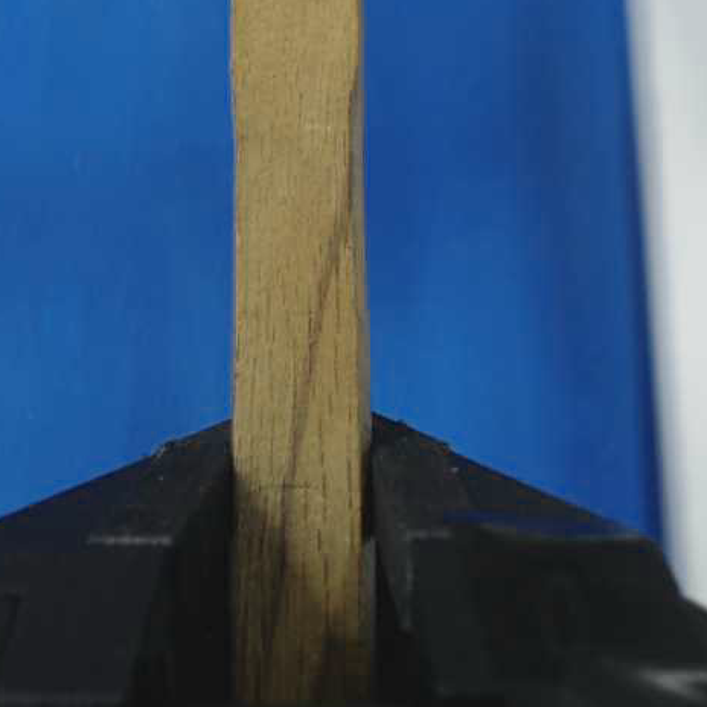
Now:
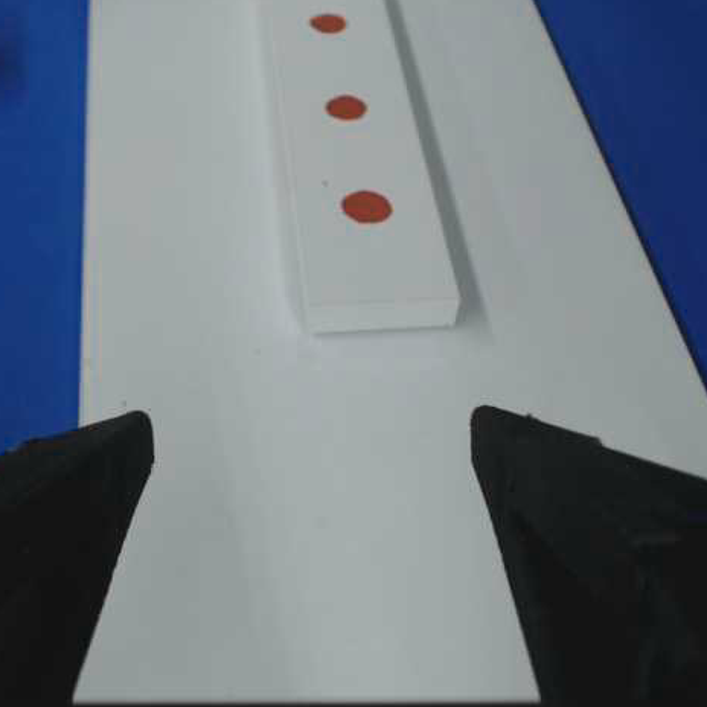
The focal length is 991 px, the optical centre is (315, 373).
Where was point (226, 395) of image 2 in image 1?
out of view
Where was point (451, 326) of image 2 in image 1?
out of view
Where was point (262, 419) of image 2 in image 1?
out of view
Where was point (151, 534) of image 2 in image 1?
out of view
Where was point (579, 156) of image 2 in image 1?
out of view
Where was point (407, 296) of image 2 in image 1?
out of view
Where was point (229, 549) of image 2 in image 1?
out of view
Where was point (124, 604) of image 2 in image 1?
out of view
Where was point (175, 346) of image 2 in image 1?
out of view
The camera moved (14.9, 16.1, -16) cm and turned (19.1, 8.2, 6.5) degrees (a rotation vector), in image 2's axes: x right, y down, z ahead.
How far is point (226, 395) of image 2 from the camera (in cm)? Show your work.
Same point in image 1: out of view, so can't triangulate
Depth by eye ≈ 35.4 cm
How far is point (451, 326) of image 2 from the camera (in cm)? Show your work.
Same point in image 1: out of view, so can't triangulate
Depth by eye ≈ 37.4 cm
